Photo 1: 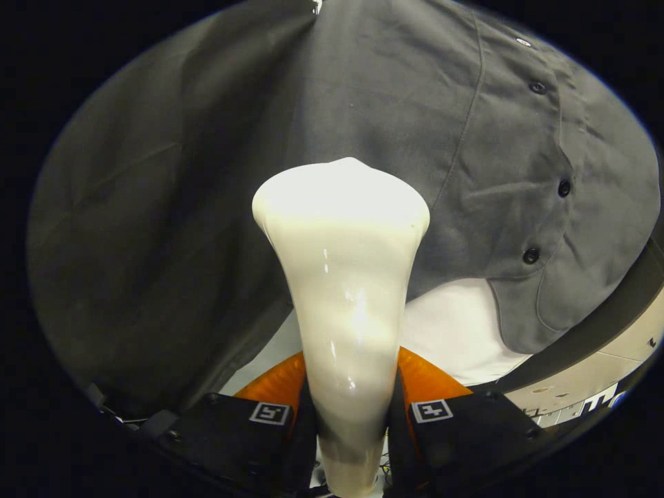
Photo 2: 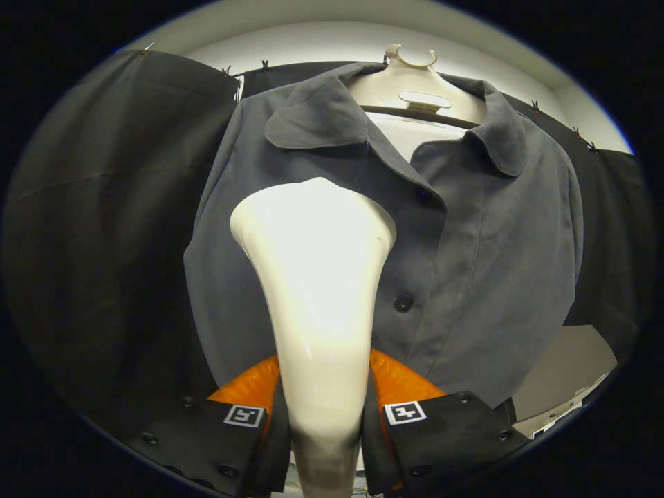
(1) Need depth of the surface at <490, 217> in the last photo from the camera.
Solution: 0.157 m
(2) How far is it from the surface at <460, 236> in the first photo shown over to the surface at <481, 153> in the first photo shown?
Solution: 0.082 m
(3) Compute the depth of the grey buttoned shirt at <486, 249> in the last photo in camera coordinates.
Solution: 0.161 m
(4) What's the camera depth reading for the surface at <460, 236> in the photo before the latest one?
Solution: 0.169 m
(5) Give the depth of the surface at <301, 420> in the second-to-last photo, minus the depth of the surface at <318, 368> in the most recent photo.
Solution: -0.021 m
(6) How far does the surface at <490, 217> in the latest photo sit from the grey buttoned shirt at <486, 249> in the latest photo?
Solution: 0.031 m
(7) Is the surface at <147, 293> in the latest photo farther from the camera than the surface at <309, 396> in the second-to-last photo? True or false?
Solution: true
